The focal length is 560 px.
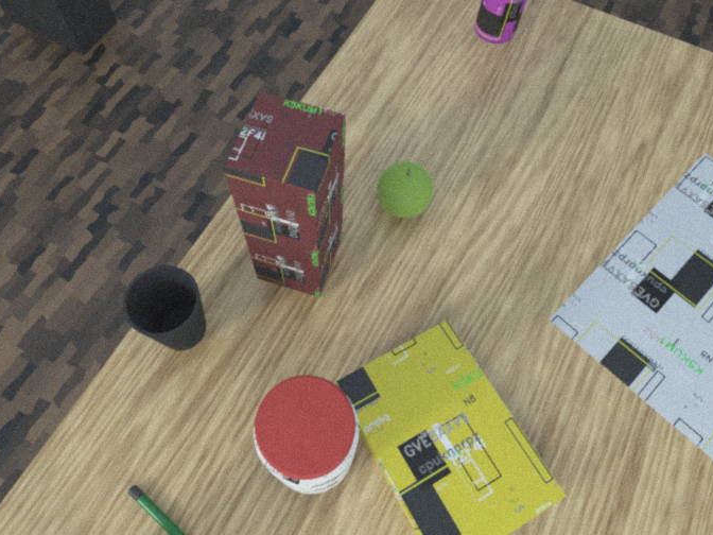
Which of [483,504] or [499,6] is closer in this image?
[483,504]

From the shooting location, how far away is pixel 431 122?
0.678m

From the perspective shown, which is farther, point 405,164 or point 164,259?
point 164,259

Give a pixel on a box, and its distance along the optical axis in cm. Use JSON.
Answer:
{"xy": [290, 190], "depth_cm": 40.2}

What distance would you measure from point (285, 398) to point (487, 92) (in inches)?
19.00

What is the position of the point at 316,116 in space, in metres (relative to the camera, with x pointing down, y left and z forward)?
(-0.114, 0.030, 0.422)

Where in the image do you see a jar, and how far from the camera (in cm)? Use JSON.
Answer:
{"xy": [307, 433], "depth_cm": 38.3}

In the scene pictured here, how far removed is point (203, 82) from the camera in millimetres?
1633

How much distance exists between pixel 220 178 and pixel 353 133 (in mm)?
909

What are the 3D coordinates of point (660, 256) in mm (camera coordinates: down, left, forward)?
(-12, -324, 614)

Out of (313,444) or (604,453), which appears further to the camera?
(604,453)

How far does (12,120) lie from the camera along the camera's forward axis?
155.3 cm

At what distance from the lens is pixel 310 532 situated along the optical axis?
1.601ft

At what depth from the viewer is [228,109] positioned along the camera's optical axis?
1.594 metres

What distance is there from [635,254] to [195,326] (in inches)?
18.17

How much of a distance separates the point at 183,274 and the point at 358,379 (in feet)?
0.612

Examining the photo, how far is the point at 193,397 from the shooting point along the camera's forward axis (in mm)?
532

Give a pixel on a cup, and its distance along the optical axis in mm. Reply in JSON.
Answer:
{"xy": [166, 307], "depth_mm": 552}

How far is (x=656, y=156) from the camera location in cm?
66.8

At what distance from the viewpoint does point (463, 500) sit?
482 millimetres
